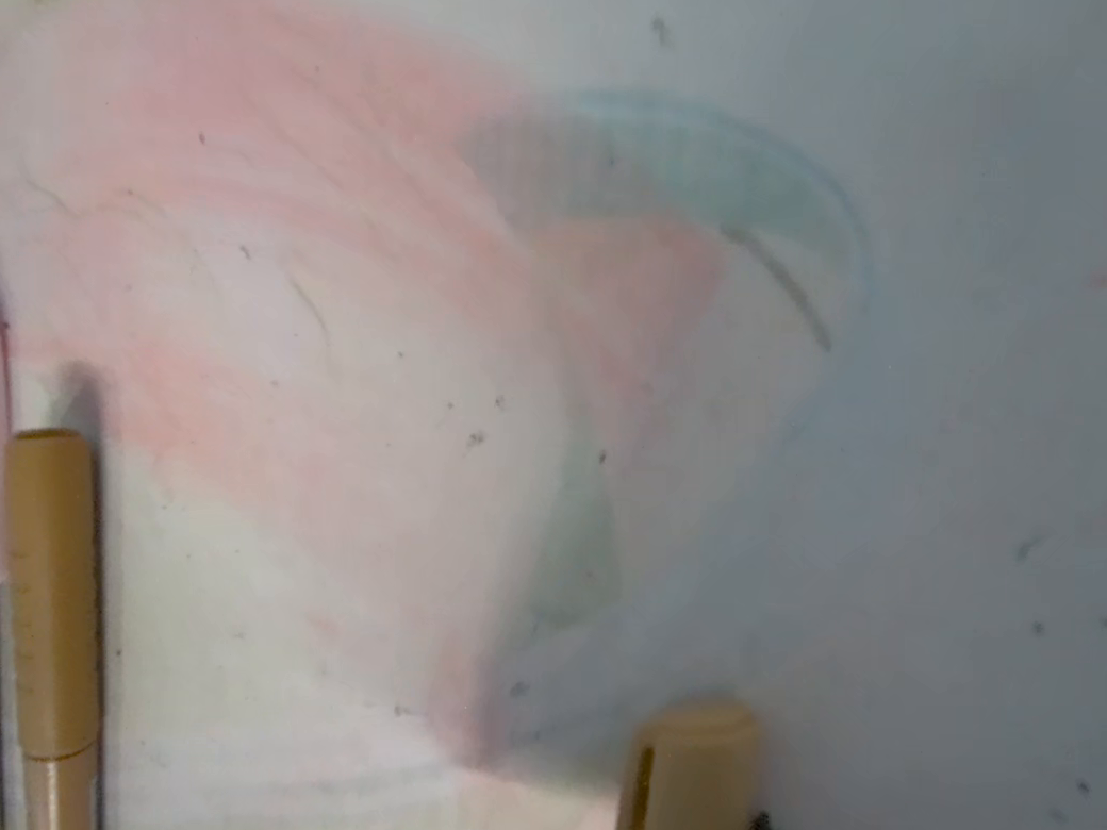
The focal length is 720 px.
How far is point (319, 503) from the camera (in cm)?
11.6
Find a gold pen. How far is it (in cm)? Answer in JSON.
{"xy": [688, 789], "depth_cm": 8.9}
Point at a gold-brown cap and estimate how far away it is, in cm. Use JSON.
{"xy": [49, 478], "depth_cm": 12.6}
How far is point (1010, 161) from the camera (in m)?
0.075
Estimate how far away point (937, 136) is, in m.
0.078
